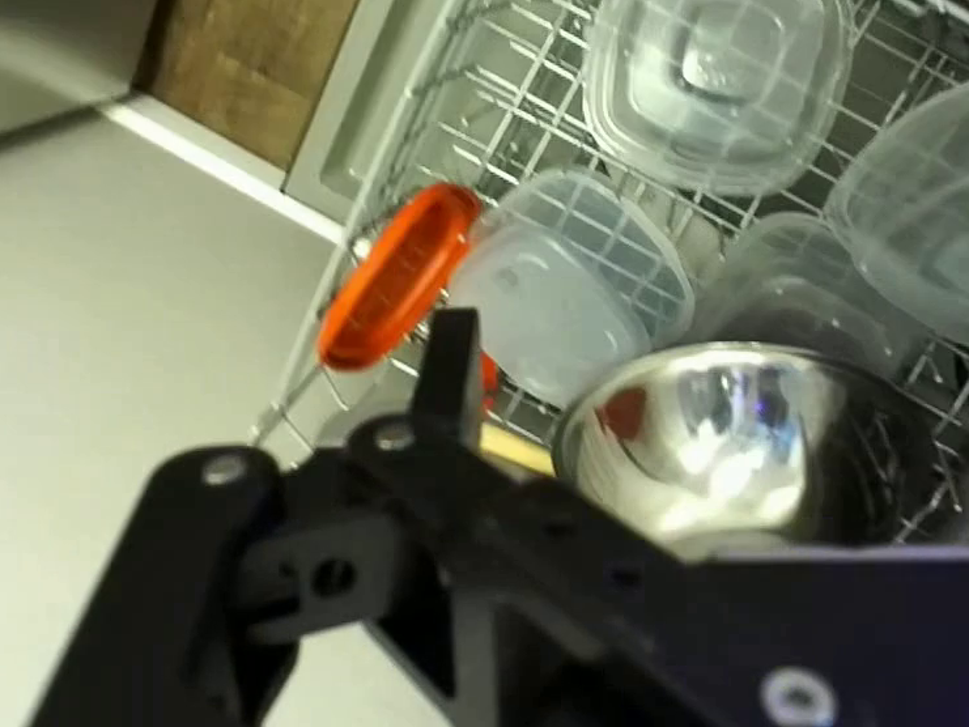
Question: Compute the real length of the steel bowl @ x=732, y=438. Roughly is fine. Reply in plain English.
Answer: The span of the steel bowl @ x=732, y=438 along its longest direction is 11 in.

Question: the steel bowl @ x=732, y=438, width
Roughly is fine. Reply in plain English.
Answer: The real width of the steel bowl @ x=732, y=438 is roughly 5 in.

Question: So how far away from us is the steel bowl @ x=732, y=438 in this picture? Roughly is fine. Reply in plain English.
Answer: From the lens, the steel bowl @ x=732, y=438 is about 26 in away.

